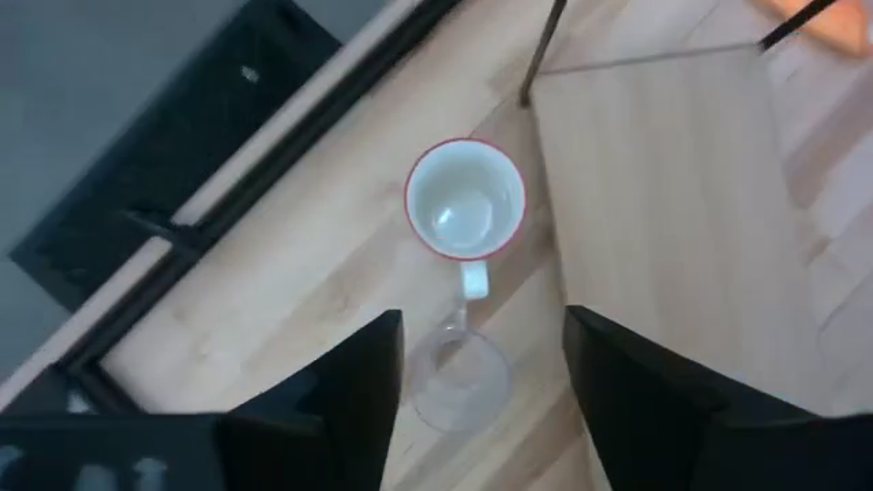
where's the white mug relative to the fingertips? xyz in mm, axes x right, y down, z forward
7, -65, 197
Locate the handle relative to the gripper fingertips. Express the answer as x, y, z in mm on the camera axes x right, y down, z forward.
13, -5, 198
